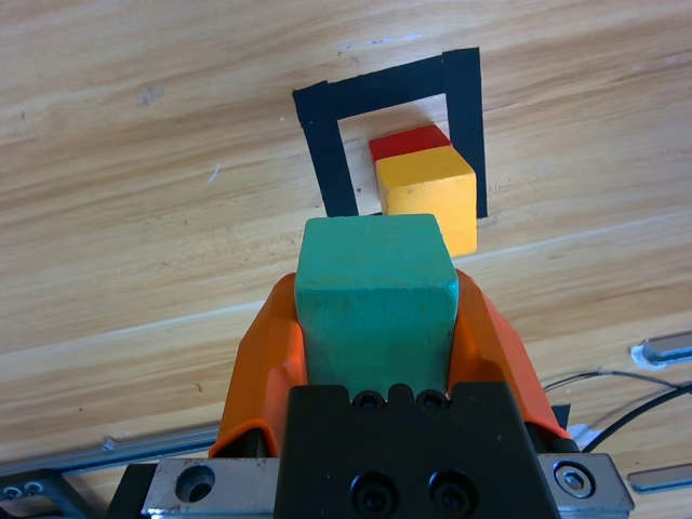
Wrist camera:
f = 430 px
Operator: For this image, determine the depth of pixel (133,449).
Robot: 36.2 centimetres
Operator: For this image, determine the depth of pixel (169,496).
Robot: 7.2 centimetres
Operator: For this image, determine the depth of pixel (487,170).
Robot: 26.0 centimetres
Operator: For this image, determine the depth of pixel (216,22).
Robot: 21.3 centimetres
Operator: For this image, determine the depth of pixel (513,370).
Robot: 9.2 centimetres
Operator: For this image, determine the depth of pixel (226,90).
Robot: 23.0 centimetres
